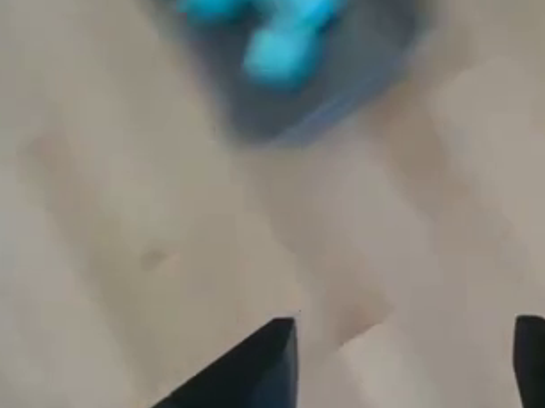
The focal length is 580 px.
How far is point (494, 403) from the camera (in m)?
0.40
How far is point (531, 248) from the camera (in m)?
0.40
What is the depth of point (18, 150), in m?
0.45
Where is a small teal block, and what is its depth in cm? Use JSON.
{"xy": [280, 59], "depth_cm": 38.2}
